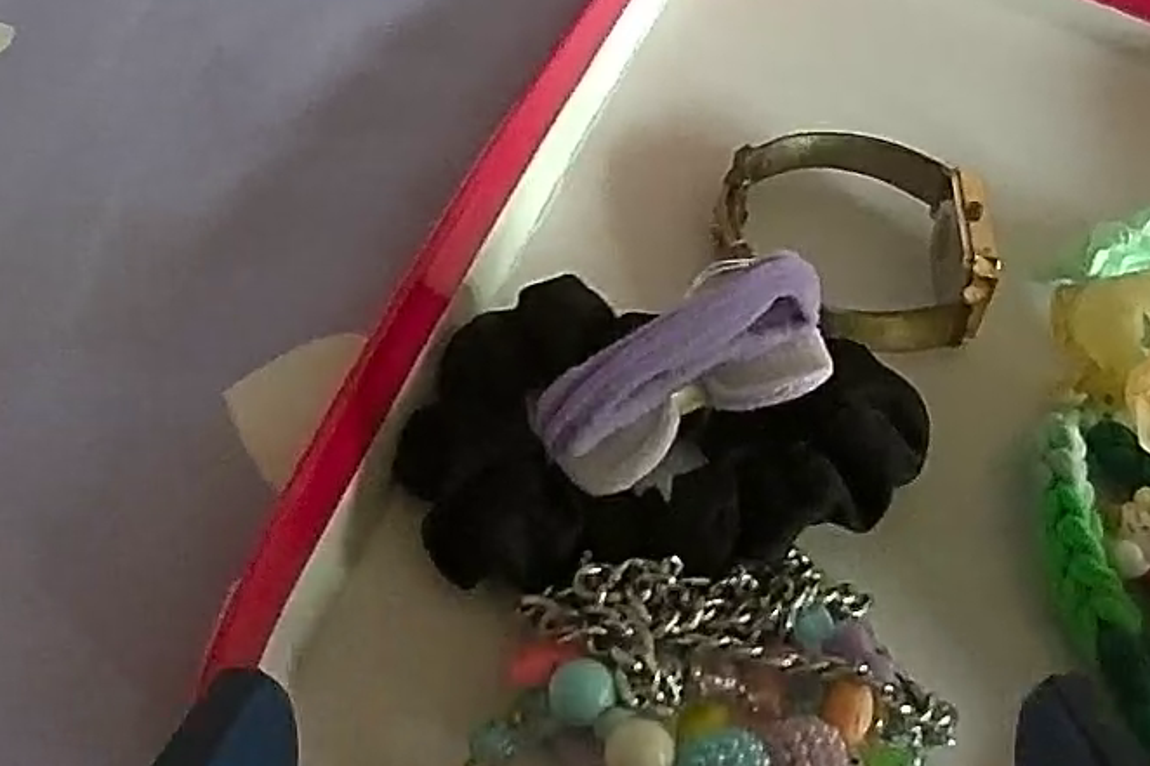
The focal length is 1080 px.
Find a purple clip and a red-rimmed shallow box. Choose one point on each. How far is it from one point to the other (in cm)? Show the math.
Purple clip: pixel (690, 389), depth ~ 17.4 cm
Red-rimmed shallow box: pixel (516, 164), depth ~ 20.7 cm
Gap across the image ~ 5.6 cm
Depth gap = 20.7 - 17.4 = 3.3 cm
Distance = sqrt(gap across the image**2 + depth gap**2) = sqrt(5.6**2 + 3.3**2) = 6.5 cm
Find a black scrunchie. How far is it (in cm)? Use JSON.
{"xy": [516, 476], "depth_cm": 16.5}
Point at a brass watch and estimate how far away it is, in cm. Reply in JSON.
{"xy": [864, 250], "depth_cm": 23.4}
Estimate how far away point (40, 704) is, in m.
0.139
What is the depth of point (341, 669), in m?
0.156
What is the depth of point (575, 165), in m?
0.234
